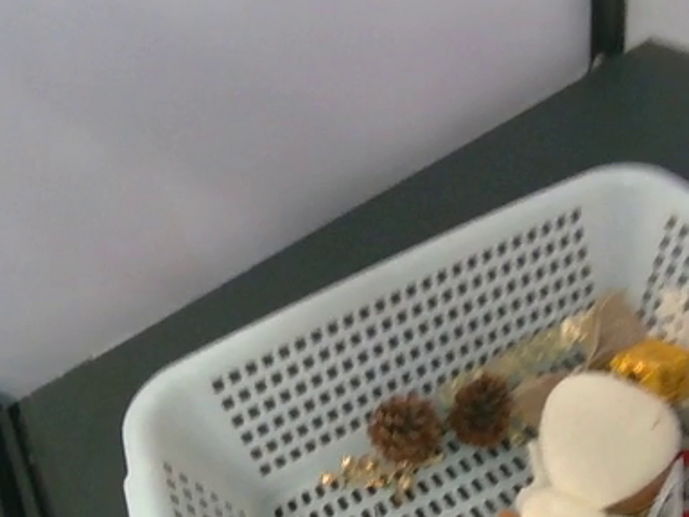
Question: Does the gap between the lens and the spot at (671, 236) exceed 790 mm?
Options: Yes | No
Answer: No

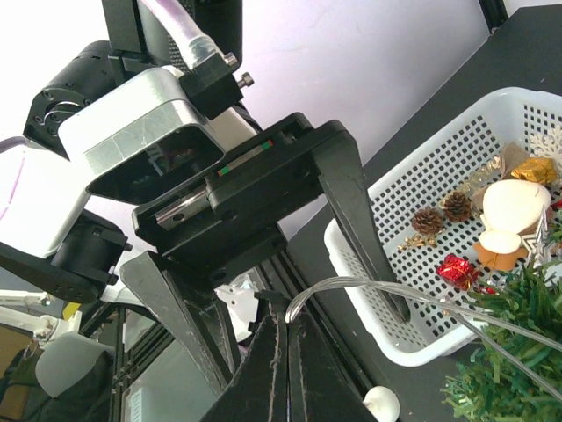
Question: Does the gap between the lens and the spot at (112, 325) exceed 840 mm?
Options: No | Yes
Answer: Yes

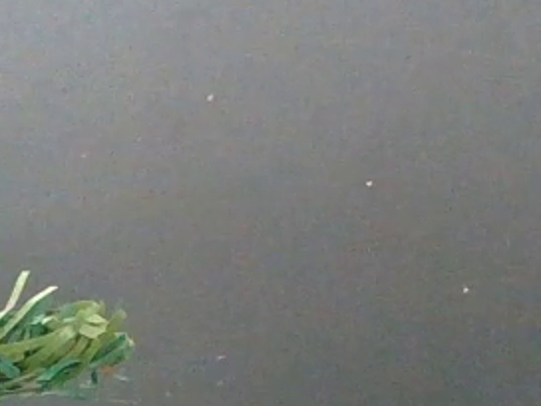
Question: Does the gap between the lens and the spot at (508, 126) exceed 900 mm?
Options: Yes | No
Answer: No

